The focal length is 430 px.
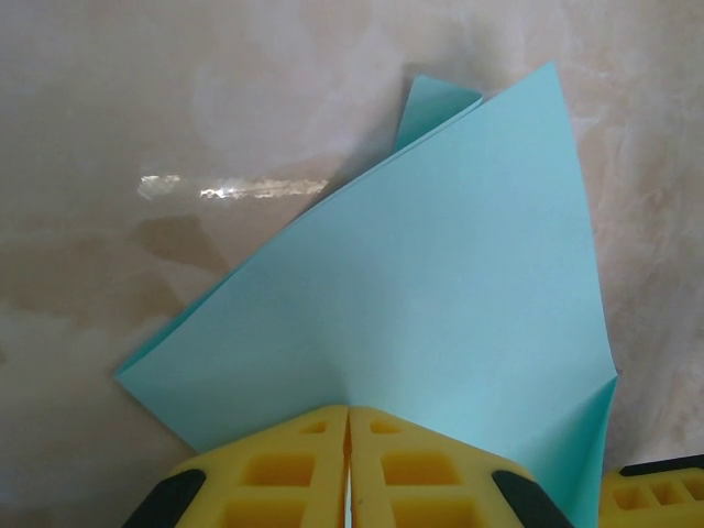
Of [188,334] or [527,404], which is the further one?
[527,404]

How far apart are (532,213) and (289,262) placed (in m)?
0.071

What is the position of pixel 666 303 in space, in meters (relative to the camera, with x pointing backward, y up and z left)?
(-0.192, -0.016, -0.144)

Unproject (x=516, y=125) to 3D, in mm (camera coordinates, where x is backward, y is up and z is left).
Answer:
(-104, 34, -41)

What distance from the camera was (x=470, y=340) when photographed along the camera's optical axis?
0.364ft

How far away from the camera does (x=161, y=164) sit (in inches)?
2.50

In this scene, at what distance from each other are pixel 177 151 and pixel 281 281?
2.8cm

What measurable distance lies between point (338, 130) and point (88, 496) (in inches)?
2.89

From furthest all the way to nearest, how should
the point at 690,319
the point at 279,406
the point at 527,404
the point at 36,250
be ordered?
the point at 690,319 → the point at 527,404 → the point at 279,406 → the point at 36,250

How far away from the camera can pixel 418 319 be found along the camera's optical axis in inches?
3.89

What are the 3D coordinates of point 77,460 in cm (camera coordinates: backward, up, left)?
(-6.5, -2.9, 4.1)

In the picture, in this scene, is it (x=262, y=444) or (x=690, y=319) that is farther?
(x=690, y=319)

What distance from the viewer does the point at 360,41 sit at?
7.8 cm

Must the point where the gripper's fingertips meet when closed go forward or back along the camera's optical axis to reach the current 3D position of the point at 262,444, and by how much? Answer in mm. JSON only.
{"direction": "back", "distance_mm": 22}

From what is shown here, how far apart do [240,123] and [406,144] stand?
0.116 feet

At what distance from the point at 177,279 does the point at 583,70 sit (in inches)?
4.74

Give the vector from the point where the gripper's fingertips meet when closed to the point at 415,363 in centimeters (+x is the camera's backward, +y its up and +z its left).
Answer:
(-0.8, 1.2, -1.6)

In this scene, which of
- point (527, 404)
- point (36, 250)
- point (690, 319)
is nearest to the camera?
point (36, 250)

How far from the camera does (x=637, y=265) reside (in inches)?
6.52

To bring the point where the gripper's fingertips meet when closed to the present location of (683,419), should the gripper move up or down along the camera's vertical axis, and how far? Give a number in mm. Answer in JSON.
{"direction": "down", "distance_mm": 52}

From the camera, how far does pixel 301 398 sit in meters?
0.085

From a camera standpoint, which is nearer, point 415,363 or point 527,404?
point 415,363

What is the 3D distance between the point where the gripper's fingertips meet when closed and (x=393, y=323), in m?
0.024

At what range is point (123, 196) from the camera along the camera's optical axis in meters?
0.061

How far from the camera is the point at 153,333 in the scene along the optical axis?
68 mm

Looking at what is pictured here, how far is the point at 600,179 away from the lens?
5.37 inches

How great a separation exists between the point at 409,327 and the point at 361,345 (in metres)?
0.013
